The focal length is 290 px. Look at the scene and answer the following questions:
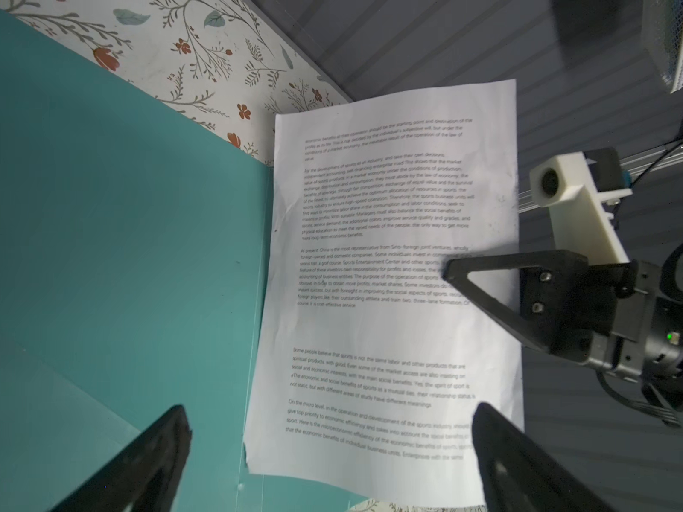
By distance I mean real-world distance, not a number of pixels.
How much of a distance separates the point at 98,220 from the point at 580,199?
13.26 inches

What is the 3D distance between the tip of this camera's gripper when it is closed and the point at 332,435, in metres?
0.151

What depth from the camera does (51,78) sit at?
0.596 feet

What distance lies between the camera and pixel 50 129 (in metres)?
0.175

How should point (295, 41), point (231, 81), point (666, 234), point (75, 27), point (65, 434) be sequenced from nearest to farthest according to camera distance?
point (65, 434) → point (75, 27) → point (231, 81) → point (295, 41) → point (666, 234)

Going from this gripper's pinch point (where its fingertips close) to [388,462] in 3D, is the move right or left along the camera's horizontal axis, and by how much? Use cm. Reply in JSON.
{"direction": "right", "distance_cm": 3.8}

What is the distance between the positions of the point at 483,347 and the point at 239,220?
226 mm

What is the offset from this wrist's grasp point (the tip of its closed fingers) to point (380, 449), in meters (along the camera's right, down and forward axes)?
(0.033, 0.081, 0.117)

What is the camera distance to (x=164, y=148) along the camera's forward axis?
22.8 cm

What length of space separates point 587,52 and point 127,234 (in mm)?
654

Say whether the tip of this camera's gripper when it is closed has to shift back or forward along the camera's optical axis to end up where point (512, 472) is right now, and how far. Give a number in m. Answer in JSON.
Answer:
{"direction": "back", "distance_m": 0.018}

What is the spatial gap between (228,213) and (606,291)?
0.282 metres

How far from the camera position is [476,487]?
202 mm

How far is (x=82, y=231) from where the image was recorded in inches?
6.93

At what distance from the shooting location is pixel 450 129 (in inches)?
9.41

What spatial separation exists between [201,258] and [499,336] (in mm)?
238

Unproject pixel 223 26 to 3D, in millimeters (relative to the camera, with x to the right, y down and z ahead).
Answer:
(-128, -231, 305)

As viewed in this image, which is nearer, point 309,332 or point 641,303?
point 641,303

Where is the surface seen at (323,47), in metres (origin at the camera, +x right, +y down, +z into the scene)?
(-0.029, -0.299, 0.441)

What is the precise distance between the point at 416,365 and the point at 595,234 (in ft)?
0.505

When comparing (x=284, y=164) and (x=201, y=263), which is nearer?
(x=201, y=263)

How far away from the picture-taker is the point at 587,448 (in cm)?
63.6

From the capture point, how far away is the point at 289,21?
406mm

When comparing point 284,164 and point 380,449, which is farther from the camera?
point 284,164

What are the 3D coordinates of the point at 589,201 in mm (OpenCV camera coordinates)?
(175, -36, 211)

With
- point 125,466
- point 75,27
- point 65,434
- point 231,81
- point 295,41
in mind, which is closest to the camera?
point 125,466

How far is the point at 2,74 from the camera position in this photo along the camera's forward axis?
164mm
